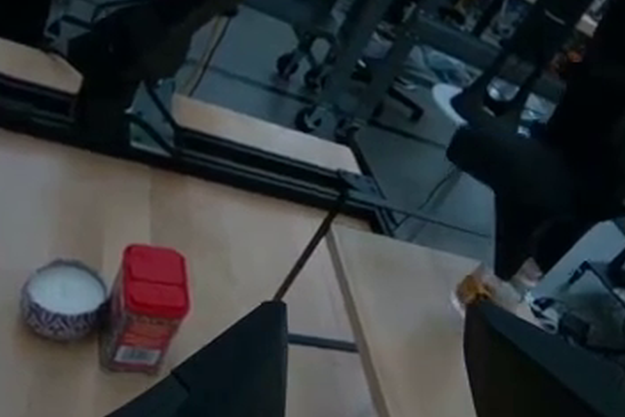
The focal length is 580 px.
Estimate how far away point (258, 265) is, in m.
0.627
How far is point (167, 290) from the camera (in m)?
0.421
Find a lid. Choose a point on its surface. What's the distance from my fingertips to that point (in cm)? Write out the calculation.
Where the fingertips would meet: at (379, 326), depth ~ 10.9 cm
Lid: at (153, 263), depth ~ 43.3 cm
Ahead = object depth - fingertip depth = 43.3 - 10.9 = 32.4 cm
Right of the fingertips ~ -13.8 cm
Down from the fingertips ~ 0.8 cm
Distance = sqrt(ahead**2 + right**2 + down**2) = sqrt(32.4**2 + (-13.8)**2 + 0.8**2) = 35.2 cm
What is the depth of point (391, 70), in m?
2.668
